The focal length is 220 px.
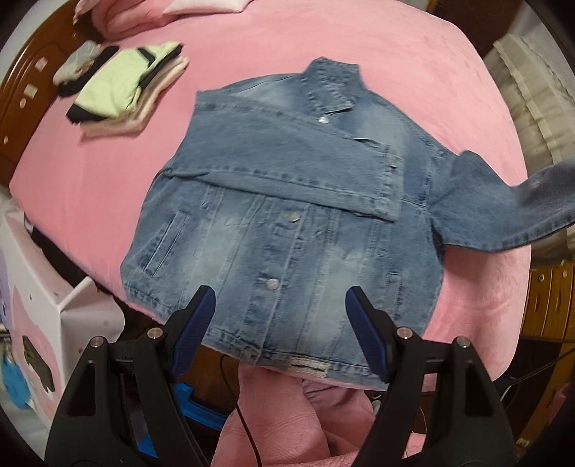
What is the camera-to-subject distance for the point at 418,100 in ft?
1.53

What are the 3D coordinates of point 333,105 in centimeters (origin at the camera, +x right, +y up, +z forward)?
(11.4, 30.1, 44.3)

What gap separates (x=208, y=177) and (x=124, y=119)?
1.273ft

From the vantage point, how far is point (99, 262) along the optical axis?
413mm

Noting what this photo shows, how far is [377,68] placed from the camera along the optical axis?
51.1cm

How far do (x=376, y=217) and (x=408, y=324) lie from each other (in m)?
0.21

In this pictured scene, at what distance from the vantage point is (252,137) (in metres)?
0.43

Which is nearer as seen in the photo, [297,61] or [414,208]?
[414,208]

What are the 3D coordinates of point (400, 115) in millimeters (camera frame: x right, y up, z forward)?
(282, 294, 430)

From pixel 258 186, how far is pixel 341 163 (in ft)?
0.54

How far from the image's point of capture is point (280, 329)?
347mm

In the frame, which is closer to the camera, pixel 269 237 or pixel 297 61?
pixel 269 237

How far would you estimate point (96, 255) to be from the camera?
0.42m

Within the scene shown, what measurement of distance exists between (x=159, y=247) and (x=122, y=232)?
0.15 meters

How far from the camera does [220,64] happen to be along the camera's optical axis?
21.41 inches

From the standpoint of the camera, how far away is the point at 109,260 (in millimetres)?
411

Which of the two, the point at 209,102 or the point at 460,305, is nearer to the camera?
the point at 460,305

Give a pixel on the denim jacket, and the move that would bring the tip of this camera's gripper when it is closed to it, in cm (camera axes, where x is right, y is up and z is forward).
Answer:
(288, 216), offset (0.6, 6.9, 26.0)
